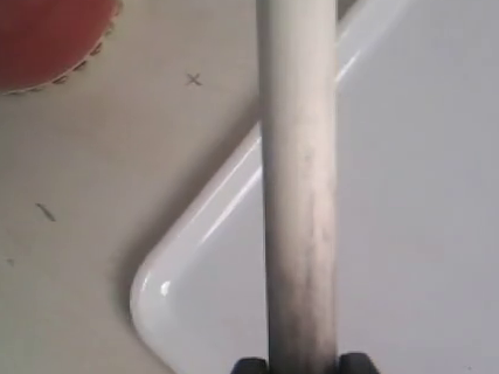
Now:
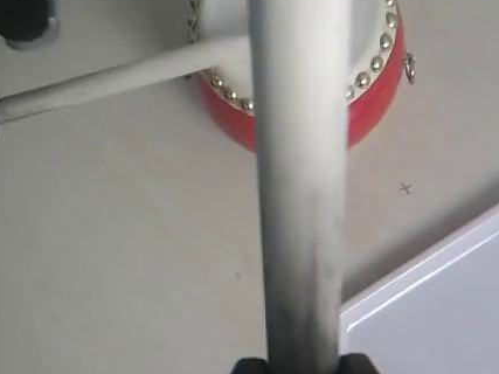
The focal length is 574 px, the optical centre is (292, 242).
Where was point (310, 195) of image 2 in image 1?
moved
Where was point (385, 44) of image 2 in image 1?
out of view
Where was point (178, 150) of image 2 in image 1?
out of view
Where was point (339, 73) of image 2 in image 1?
moved
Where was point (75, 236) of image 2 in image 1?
out of view
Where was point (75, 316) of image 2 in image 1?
out of view
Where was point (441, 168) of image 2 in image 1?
[234, 39]
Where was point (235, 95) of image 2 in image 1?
out of view
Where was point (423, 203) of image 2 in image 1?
[223, 92]
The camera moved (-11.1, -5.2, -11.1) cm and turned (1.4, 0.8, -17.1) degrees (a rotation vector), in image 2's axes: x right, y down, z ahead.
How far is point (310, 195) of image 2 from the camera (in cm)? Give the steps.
Match in image 1: it moved, so can't triangulate
Depth ~ 9.1 cm
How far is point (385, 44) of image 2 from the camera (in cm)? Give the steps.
Match in image 1: out of view, so can't triangulate
Depth ~ 34.2 cm
